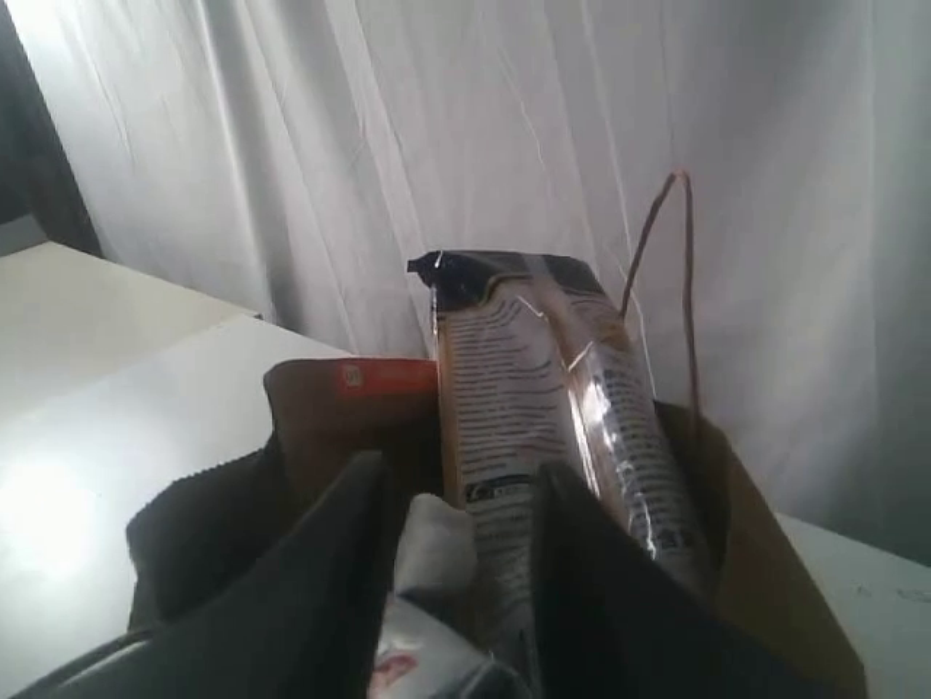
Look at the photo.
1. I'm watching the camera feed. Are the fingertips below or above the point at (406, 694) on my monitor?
Above.
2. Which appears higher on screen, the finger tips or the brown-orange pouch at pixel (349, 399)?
The brown-orange pouch at pixel (349, 399).
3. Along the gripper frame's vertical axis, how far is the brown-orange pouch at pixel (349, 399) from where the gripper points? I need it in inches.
1.7 inches down.
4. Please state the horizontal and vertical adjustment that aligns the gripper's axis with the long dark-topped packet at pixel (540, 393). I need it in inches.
1.2 inches to the right and 1.8 inches down.
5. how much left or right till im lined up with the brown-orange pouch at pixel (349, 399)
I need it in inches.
1.5 inches to the left.
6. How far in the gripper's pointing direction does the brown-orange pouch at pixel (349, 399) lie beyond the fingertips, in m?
0.129 metres.
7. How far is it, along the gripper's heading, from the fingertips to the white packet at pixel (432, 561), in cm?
5.4 centimetres.
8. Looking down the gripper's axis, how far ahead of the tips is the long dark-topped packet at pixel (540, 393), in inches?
5.3 inches.
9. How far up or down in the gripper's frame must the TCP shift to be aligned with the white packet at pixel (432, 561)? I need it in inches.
2.1 inches down.
